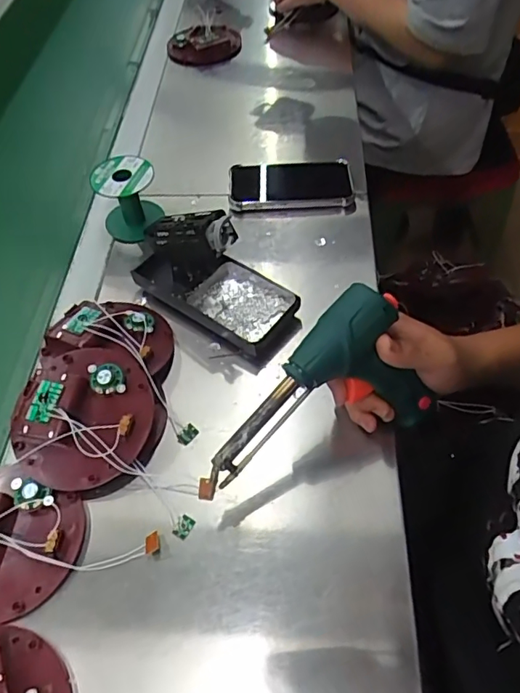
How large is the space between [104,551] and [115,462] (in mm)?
151

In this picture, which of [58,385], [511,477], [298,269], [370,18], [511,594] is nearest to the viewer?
[511,594]

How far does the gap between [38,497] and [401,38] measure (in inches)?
33.71

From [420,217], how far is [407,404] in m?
1.03

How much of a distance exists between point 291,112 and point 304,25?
0.23 metres

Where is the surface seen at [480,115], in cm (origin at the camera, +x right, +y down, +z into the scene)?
(40.7, -42.7, 96.7)

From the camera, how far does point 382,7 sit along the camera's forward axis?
0.86 metres

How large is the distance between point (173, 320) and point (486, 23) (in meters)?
0.65

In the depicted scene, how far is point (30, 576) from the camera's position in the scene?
15.70 inches

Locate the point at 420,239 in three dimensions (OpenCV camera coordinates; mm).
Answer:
(423, -283, 1384)

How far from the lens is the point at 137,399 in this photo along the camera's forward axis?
1.471 ft

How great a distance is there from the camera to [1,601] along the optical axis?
39.0 centimetres

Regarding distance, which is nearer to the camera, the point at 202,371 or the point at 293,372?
the point at 293,372

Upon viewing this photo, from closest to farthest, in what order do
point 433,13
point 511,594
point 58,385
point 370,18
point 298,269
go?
point 511,594, point 58,385, point 298,269, point 433,13, point 370,18

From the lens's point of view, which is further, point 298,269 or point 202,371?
point 298,269

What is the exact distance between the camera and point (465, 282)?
0.87m

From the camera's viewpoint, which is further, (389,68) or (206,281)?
(389,68)

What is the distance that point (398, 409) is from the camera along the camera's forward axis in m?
0.44

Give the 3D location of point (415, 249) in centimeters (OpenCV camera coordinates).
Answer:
(41.2, -25.8, 139.3)

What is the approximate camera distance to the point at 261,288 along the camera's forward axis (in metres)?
0.55

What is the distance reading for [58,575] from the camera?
0.39m

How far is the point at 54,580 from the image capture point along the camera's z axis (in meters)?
0.39

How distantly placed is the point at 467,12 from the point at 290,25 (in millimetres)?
291
